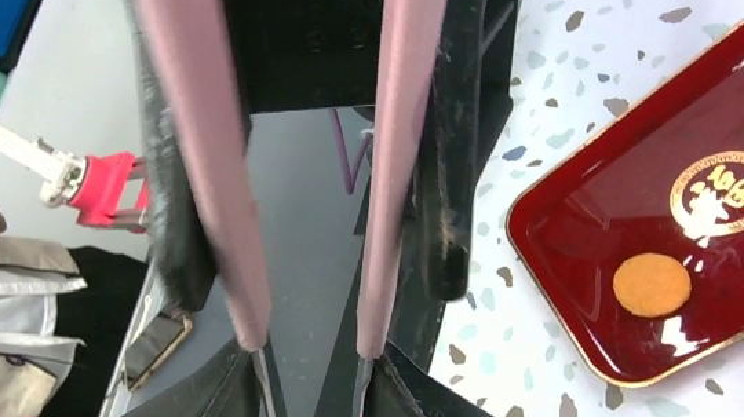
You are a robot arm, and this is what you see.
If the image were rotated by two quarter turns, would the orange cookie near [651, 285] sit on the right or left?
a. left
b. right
a
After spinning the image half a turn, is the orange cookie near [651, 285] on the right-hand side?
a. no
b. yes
a
